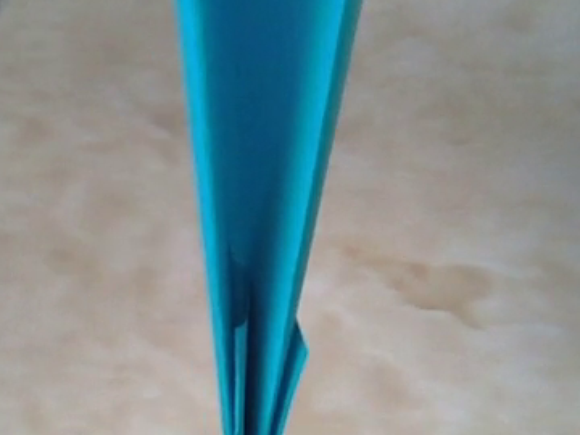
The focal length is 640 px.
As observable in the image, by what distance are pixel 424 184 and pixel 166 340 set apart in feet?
0.537

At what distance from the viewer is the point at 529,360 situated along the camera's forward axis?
0.885ft

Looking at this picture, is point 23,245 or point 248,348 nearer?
point 248,348

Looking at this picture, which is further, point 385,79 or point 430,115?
point 385,79

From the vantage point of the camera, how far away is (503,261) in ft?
0.961

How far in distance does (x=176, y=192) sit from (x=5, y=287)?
0.491 ft

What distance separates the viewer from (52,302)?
40.6cm

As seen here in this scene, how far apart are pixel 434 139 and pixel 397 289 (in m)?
0.081

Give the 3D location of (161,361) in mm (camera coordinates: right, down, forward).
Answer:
(-72, 81, 348)

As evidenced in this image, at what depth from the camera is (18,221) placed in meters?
0.457

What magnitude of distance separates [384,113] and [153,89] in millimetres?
177

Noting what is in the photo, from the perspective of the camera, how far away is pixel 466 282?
29.6cm

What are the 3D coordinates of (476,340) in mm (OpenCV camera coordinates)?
(81, 55, 282)

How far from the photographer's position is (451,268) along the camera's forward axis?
0.989ft

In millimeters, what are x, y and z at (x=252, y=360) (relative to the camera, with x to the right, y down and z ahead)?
(-5, 17, 74)

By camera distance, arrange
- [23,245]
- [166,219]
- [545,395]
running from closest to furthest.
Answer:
[545,395], [166,219], [23,245]

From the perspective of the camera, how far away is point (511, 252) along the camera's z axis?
0.963ft

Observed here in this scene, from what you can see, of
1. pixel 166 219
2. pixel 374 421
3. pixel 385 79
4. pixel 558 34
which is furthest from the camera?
pixel 166 219

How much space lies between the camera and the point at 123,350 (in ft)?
1.192

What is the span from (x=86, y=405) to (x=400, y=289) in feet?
0.642

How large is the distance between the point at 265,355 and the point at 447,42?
1.038 ft

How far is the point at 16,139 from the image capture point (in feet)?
1.641

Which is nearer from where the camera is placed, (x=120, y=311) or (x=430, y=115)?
(x=430, y=115)
